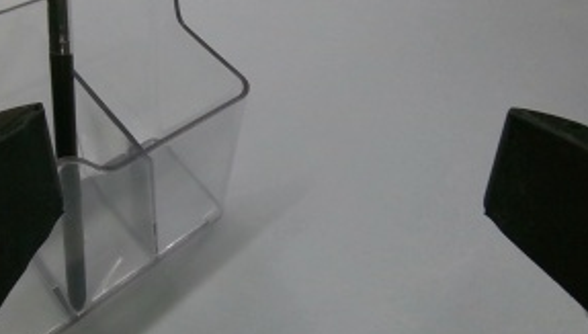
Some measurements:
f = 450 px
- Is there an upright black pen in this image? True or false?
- True
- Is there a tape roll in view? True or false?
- False
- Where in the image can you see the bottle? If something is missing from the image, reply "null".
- null
